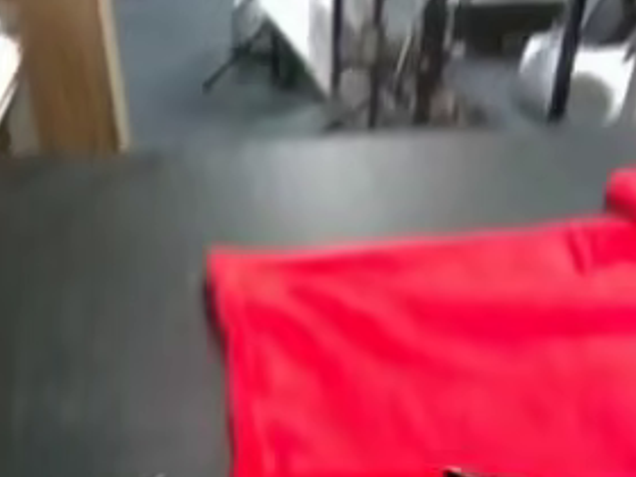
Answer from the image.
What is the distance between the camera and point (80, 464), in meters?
0.332 meters
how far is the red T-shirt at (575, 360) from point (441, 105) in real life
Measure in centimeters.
272.0 centimeters
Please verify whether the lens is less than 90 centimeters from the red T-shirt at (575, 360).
yes
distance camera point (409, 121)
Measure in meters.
2.646 meters
